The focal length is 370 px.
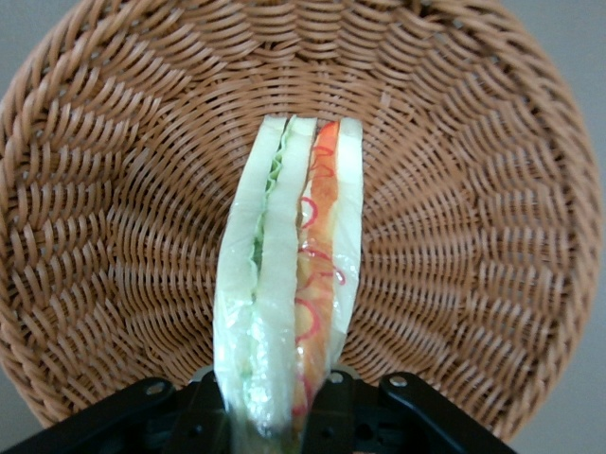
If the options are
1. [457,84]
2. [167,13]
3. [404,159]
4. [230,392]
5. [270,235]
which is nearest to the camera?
[230,392]

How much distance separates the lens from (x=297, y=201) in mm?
139

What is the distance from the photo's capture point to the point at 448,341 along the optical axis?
0.228 m

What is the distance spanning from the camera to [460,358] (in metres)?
0.223

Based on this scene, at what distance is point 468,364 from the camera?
0.717 feet

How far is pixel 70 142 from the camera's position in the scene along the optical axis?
172 mm

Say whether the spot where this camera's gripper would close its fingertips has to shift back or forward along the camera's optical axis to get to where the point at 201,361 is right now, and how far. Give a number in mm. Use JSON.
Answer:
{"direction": "forward", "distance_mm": 59}

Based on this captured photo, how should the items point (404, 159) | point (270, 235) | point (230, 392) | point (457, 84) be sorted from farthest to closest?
point (404, 159) → point (457, 84) → point (270, 235) → point (230, 392)

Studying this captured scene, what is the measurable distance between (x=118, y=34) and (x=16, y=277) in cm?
12.0

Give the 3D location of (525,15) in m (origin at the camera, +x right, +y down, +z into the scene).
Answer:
(0.122, -0.120, 0.202)

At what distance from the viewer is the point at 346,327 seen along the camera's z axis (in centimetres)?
12.4

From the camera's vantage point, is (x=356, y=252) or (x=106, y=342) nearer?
(x=356, y=252)

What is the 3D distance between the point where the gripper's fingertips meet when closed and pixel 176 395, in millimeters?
60

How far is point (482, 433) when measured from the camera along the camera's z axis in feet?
0.299

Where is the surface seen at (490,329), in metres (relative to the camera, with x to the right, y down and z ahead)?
(0.108, 0.057, 0.215)

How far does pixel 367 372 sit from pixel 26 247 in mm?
200

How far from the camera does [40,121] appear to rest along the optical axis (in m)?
0.157

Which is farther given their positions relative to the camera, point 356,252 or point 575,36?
point 575,36

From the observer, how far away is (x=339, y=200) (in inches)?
5.67

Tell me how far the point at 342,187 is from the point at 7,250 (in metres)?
0.154

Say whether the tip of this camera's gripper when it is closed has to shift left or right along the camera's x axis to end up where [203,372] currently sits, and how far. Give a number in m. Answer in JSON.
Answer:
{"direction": "left", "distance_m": 0.023}

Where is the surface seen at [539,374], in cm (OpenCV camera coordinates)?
(12.2, 7.4, 19.1)

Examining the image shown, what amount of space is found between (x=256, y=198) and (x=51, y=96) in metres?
0.098

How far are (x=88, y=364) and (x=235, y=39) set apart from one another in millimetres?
187

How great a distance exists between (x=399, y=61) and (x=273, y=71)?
0.211 feet

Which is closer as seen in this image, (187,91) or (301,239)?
(301,239)

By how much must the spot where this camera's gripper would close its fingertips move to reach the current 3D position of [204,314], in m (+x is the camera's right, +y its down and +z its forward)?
(-0.047, -0.003, 0.054)
